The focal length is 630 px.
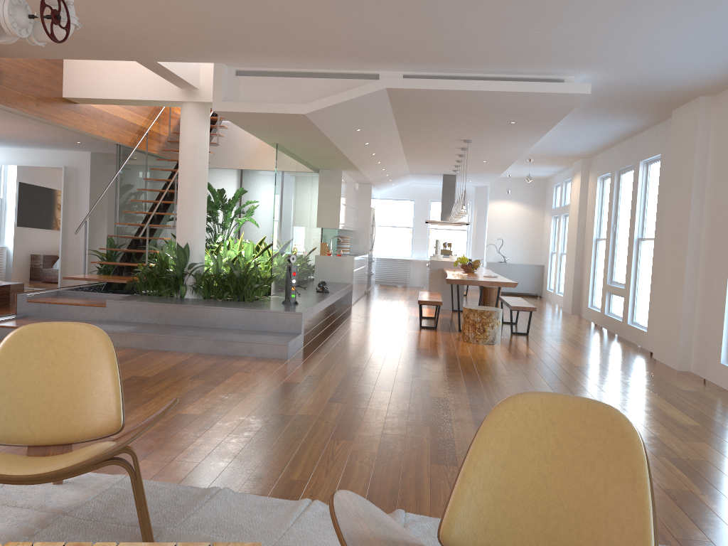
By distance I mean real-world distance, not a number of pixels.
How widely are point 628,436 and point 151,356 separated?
4.75 meters

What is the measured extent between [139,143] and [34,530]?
7616 mm

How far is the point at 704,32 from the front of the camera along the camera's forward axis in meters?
4.37

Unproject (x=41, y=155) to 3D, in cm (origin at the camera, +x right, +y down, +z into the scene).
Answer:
(-545, -199, 1065)

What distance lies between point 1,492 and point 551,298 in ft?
39.8

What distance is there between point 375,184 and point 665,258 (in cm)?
733

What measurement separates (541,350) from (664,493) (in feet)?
13.2

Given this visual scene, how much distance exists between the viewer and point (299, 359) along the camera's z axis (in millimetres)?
5876

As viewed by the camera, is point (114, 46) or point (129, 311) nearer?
point (114, 46)

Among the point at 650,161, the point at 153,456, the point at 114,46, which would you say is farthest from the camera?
the point at 650,161

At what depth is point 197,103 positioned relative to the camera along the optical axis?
7.07 meters

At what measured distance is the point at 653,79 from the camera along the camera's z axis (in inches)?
222

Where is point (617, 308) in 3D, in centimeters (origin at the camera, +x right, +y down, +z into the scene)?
(363, 51, 904)

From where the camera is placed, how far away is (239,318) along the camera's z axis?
6475 mm

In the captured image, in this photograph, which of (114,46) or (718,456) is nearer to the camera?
(718,456)

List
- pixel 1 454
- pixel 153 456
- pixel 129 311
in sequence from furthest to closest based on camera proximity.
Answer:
pixel 129 311 → pixel 153 456 → pixel 1 454

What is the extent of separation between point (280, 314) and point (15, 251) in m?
6.62

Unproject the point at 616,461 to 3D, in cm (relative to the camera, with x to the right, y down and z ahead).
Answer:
(68, 51, 171)

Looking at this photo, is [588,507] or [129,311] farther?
[129,311]

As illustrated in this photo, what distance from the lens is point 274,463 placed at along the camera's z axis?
126 inches

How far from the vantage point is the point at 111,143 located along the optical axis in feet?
28.9

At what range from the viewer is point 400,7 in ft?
13.8

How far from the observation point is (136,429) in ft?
7.73
